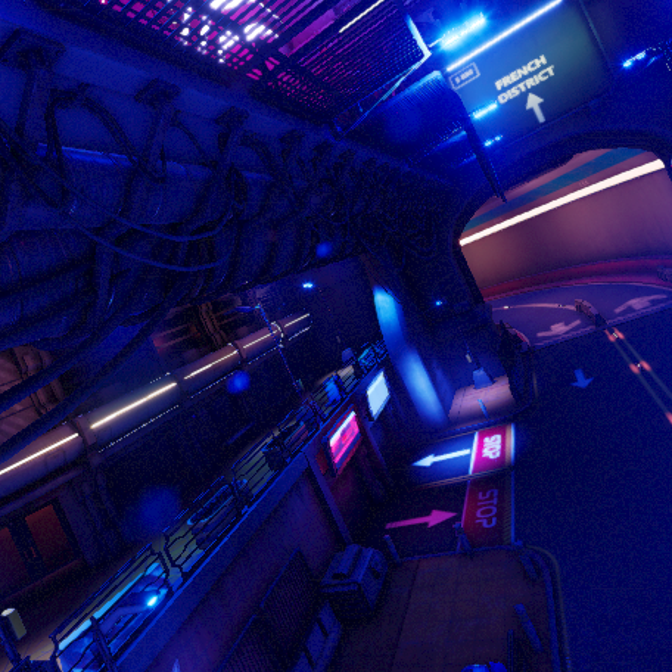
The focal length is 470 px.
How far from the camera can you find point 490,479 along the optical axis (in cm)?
2015

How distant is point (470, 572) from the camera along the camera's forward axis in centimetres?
1506

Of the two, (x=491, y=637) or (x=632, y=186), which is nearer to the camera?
(x=491, y=637)

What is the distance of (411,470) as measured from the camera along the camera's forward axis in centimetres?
2385

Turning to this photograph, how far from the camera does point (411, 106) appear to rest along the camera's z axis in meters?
10.7

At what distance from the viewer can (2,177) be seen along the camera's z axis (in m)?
3.77

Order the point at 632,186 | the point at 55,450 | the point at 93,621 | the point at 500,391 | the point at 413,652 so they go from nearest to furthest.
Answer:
the point at 93,621
the point at 413,652
the point at 55,450
the point at 500,391
the point at 632,186

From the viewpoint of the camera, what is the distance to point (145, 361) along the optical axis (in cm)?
1957

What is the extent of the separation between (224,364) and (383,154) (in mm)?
13420

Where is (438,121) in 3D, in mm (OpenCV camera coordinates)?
(2788, -6013, 13144)

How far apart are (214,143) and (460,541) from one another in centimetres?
1534

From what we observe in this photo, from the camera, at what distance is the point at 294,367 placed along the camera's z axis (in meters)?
31.2

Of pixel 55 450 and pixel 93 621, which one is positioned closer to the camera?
pixel 93 621

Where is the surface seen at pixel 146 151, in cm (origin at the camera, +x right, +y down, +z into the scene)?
(-209, -204, 488)

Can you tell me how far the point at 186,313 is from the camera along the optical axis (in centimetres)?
2360

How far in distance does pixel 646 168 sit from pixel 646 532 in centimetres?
3141

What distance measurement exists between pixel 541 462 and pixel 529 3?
85.6ft

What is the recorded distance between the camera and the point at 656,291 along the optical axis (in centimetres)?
3585

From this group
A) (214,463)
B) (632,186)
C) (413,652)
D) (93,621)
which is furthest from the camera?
(632,186)

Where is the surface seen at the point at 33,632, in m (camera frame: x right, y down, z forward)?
(-8.22, 7.98, 12.46)

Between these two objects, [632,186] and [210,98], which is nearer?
[210,98]

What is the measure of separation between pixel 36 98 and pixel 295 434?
15.3 meters

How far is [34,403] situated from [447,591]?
558 inches
